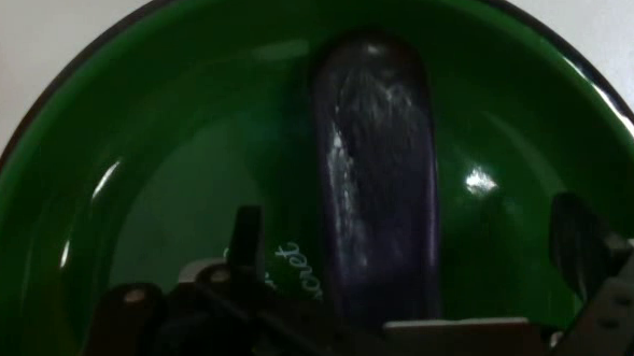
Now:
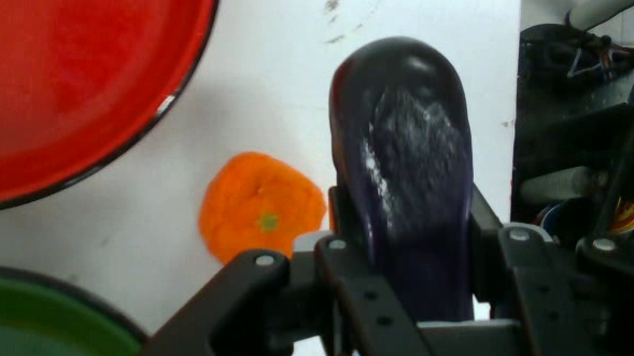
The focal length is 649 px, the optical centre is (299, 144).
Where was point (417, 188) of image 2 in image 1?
moved
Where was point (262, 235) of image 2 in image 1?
out of view
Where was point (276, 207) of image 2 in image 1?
out of view
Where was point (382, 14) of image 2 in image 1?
out of view
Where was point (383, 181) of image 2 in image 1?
moved
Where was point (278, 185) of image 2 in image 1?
out of view
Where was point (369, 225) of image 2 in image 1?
moved
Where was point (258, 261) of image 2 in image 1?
on the gripper
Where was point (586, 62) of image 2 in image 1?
out of view
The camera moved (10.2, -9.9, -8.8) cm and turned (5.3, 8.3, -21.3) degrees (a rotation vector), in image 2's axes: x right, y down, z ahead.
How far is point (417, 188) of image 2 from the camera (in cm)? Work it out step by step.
Same point in image 1: it moved, so can't triangulate
Depth by eye: about 16.8 cm
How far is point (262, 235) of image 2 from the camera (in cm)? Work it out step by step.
Same point in image 1: out of view, so can't triangulate
Depth by eye: about 28.3 cm
